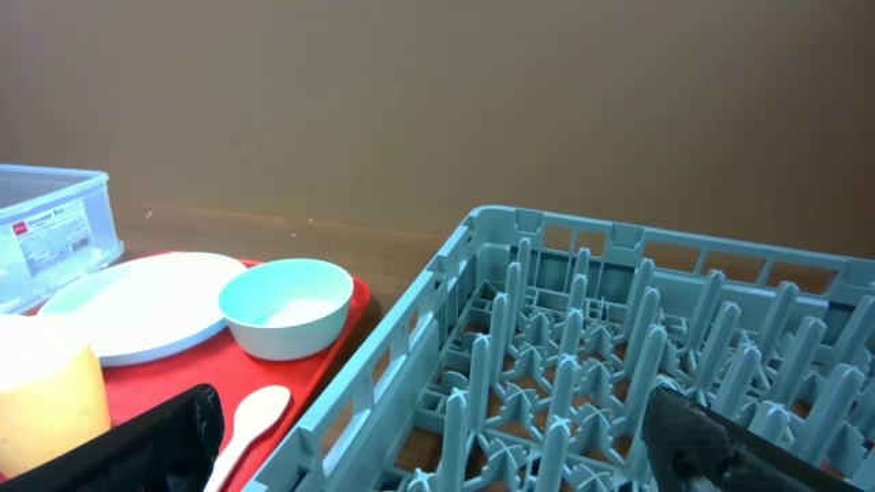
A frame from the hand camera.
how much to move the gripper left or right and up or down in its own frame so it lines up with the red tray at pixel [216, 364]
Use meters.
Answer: Move the gripper 0.19 m left and 0.18 m down.
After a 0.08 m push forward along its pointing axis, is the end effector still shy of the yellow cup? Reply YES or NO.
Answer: YES
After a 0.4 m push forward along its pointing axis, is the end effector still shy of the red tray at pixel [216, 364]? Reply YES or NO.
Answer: NO
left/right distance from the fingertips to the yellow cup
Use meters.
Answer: Maybe 0.22 m left.
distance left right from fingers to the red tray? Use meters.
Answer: From here, 0.19 m left.
